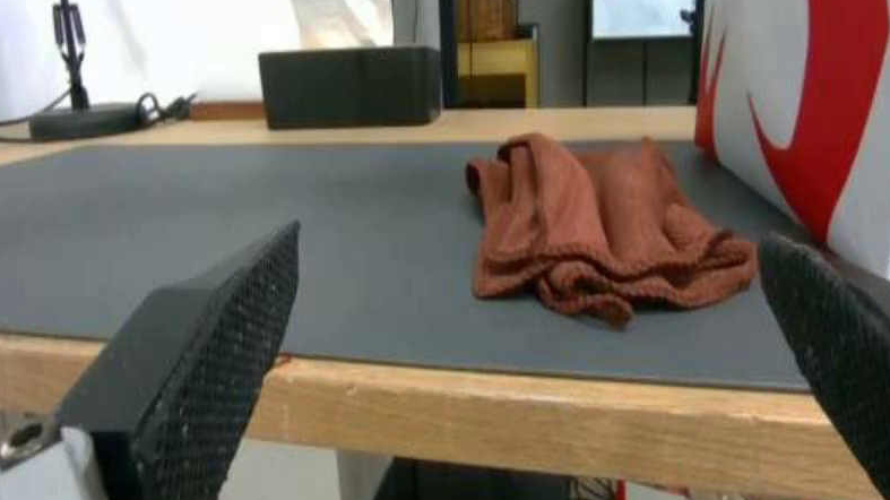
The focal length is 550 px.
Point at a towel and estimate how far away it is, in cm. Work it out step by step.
Pixel: (597, 230)
Endpoints: (486, 227), (734, 235)
Apparent span = √((734 - 486)² + (235 - 227)²) = 248 px
Physical span ≈ 12.5 cm
Depth = focal length × physical span / apparent span = 550 × 12.5 / 248 = 27.7 cm
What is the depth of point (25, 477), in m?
0.065
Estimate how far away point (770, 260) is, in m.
0.118
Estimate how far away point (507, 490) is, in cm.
124.3
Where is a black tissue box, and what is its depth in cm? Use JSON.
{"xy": [348, 86], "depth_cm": 74.9}
